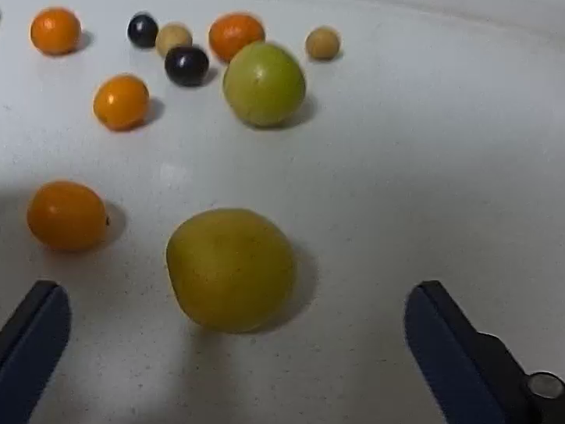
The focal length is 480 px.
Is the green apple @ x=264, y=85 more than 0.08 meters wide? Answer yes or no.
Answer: no
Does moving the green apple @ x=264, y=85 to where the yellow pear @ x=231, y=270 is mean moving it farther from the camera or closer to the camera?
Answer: closer
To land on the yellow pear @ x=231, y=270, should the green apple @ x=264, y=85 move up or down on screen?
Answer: down
